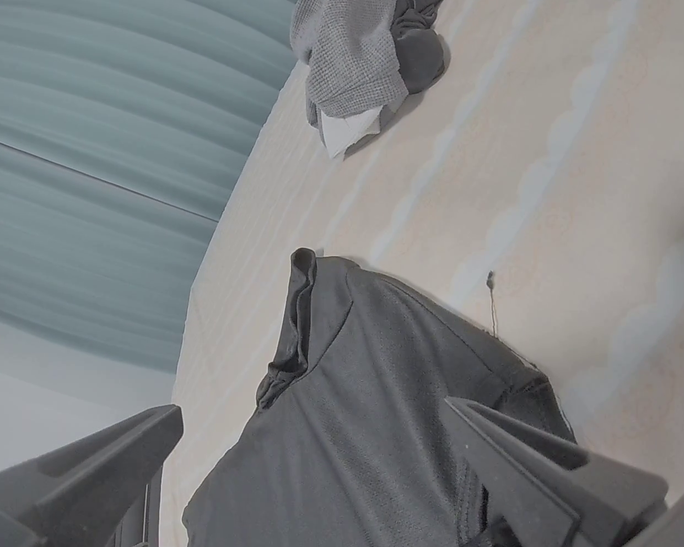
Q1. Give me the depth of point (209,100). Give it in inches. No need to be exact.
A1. approx. 45 inches

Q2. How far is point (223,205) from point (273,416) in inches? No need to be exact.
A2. approx. 57 inches

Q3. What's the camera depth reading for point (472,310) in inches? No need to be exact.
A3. approx. 6 inches

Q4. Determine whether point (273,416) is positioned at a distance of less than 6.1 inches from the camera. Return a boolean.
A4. false

